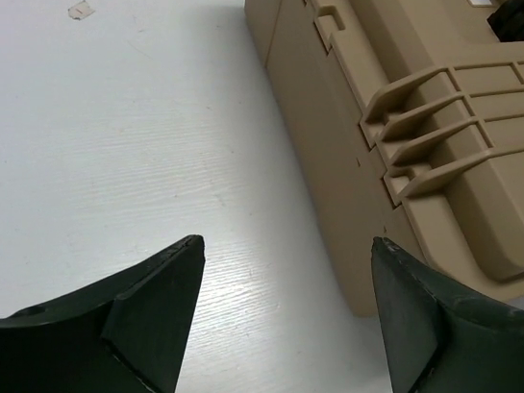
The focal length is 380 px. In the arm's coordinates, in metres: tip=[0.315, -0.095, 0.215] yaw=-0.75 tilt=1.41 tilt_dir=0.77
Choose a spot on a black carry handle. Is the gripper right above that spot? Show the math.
Black carry handle: pixel (523, 16)
Where the gripper would land: (225, 334)
Offset right in the image ≈ 0.155 m
Offset up in the image ≈ 0.173 m
Image right, in the arm's axes = (cos(yaw), sin(yaw)) = (cos(-0.75), sin(-0.75)) = (0.732, -0.682)
Image up, in the arm's axes = (-sin(yaw), cos(yaw)) = (0.682, 0.732)
Move = offset right × image right + offset up × image up = 0.155 × (0.732, -0.682) + 0.173 × (0.682, 0.732) = (0.231, 0.021) m
New position = tip + move = (0.315, -0.095) + (0.231, 0.021) = (0.546, -0.074) m
Length of the move = √(0.231² + 0.021²) = 0.232 m
Lined up (within 0.02 m)? 0.232 ≥ 0.02, so no
